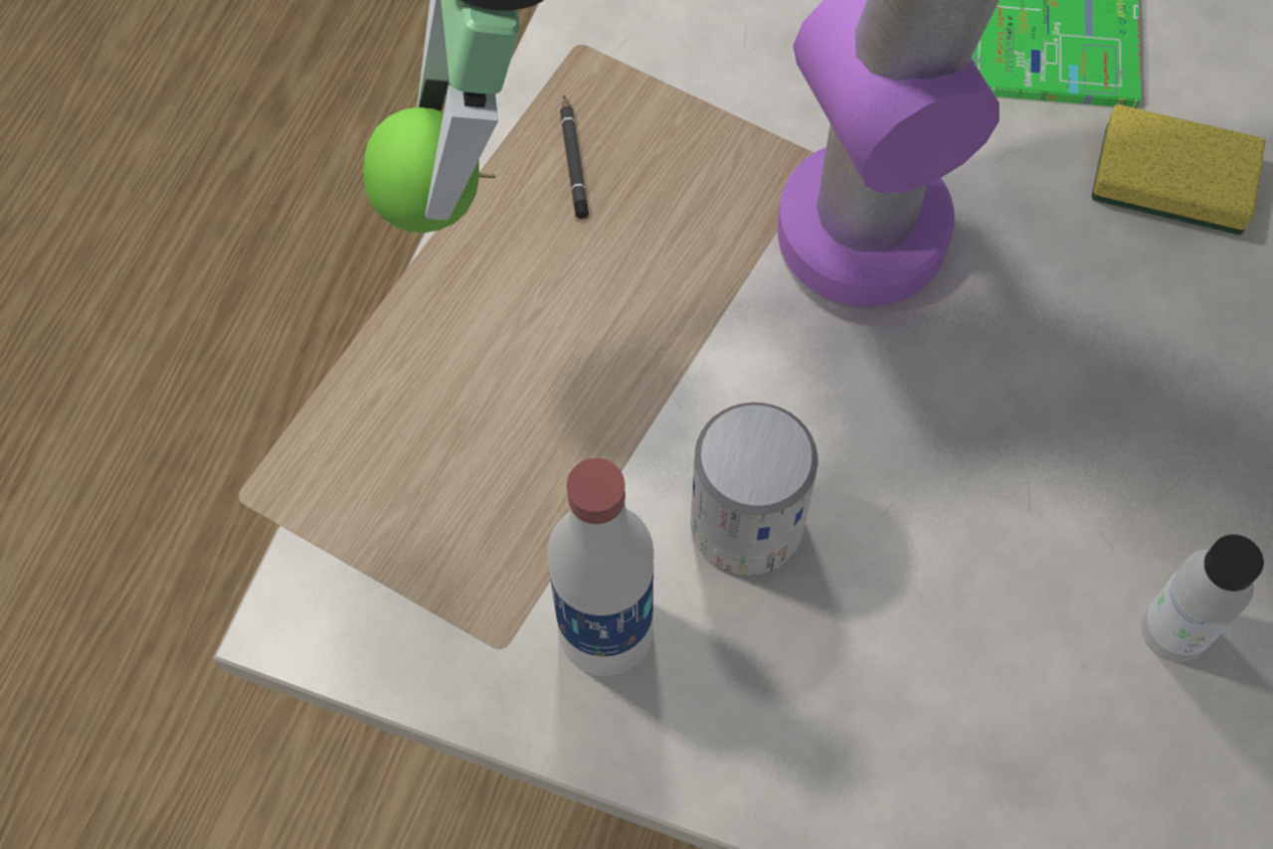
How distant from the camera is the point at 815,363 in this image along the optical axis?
114.8 cm

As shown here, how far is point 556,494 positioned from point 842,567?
0.635 ft

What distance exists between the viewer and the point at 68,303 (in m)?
2.183

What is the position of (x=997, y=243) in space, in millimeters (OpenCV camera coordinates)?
(256, -129, 1189)

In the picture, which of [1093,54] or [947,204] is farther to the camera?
[1093,54]

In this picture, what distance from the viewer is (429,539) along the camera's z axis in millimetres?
1092

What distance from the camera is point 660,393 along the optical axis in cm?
113.8

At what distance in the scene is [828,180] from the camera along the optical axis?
3.628ft

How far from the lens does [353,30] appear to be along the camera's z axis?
2.375m

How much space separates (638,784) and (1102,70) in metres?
0.633

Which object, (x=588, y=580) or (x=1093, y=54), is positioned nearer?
(x=588, y=580)

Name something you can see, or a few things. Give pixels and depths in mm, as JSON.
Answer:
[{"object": "sponge", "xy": [1179, 169], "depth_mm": 1184}, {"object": "can", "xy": [752, 487], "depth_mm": 987}]

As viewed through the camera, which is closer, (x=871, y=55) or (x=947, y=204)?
(x=871, y=55)

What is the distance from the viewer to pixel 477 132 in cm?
82.2

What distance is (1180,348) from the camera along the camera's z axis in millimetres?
1151

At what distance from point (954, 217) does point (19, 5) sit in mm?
1721

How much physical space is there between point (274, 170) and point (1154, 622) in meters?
1.550

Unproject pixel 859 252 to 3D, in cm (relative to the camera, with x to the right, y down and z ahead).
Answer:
(15.3, -11.8, 114.5)
